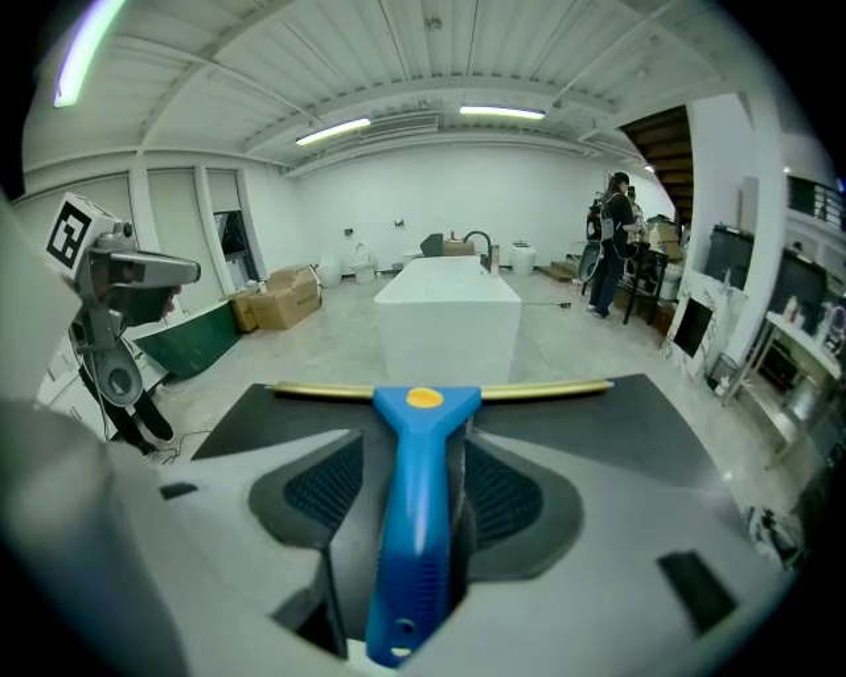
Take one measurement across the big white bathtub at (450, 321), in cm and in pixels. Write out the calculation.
Physical size ≈ 72.4 cm
Endpoints: (378, 321), (518, 321)
Apparent size = 518 − 378 = 140 px
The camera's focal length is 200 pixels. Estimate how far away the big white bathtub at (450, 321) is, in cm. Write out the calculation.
Distance from the camera = focal length × physical size ÷ apparent size = 200 × 72.4 ÷ 140 = 103.4 cm
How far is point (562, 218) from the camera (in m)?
3.158
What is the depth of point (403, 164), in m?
3.117
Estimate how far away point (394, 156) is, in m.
3.048
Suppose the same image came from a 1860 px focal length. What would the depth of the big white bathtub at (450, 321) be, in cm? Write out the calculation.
Distance from the camera = focal length × physical size ÷ apparent size = 1860 × 72.4 ÷ 140 = 961.9 cm
